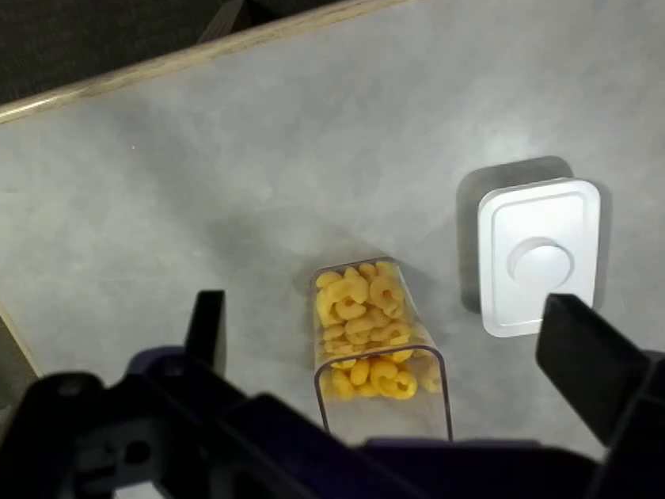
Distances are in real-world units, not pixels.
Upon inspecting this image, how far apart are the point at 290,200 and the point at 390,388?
22.2 cm

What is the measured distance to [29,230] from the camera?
0.546m

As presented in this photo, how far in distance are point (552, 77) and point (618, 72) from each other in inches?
2.19

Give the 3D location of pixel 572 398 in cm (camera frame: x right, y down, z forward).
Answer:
(5.8, 3.6, 14.8)

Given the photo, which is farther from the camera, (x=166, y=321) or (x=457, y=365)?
(x=457, y=365)

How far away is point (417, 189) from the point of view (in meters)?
0.561

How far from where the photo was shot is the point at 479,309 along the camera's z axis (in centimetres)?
63.3

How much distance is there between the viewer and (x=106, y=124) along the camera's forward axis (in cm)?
50.4

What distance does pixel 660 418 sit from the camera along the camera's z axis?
0.099 metres

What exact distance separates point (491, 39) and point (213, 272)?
1.088 feet

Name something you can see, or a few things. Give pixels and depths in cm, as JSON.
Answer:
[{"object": "food container", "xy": [381, 351], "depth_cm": 46.6}, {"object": "worktop", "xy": [169, 196], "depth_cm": 54.1}, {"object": "white lid", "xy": [537, 255], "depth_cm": 57.3}]

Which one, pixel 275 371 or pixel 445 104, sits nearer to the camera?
pixel 445 104

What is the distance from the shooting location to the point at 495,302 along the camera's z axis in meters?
0.603

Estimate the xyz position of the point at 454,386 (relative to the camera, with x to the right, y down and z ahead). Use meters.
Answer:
(0.138, 0.156, 0.681)

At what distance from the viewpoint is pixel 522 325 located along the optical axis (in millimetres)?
622

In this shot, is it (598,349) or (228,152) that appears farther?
(228,152)

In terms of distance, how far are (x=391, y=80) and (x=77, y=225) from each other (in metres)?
0.326

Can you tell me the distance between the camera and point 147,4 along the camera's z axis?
1218mm
